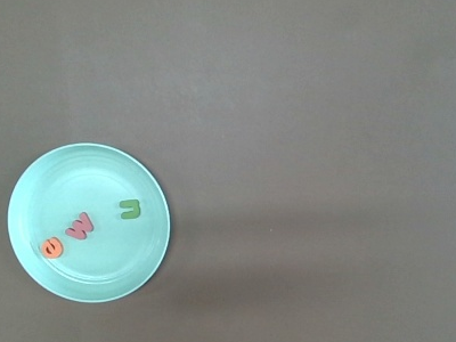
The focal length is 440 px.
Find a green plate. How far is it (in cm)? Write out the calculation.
Location: (92, 275)
Endpoints: (7, 223), (170, 223)
Apparent span = 170 - 7 = 163 px
True span ≈ 20.0 cm
Depth = focal length * true span / apparent span = 440 * 20.0 / 163 = 54.0 cm
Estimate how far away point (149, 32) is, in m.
0.527
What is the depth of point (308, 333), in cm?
58.3
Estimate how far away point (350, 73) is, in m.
0.533
